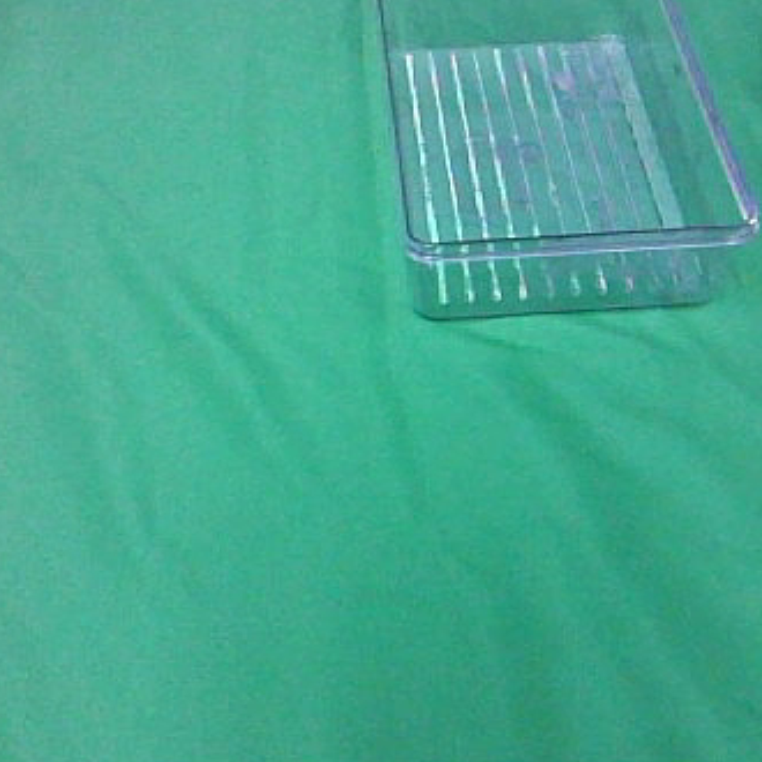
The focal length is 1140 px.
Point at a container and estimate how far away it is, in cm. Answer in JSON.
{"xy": [569, 169], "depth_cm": 51.1}
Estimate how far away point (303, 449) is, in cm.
42.0
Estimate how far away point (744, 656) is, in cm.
37.0
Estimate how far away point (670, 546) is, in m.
0.395
